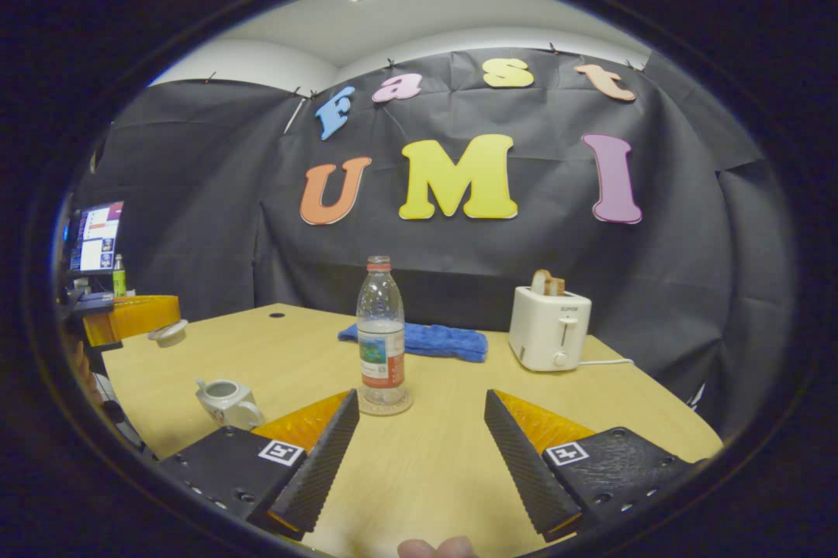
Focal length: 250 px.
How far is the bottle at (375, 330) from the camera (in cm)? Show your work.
Real span ≈ 6.1 cm
Edges: (358, 331), (403, 330)
Apparent span = √((403 − 358)² + (331 − 330)²) = 45 px
Distance = focal length × real span / apparent span = 250 × 6.1 / 45 = 33.9 cm
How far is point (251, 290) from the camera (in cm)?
109.6
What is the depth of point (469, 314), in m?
0.733
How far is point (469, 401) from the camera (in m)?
0.358
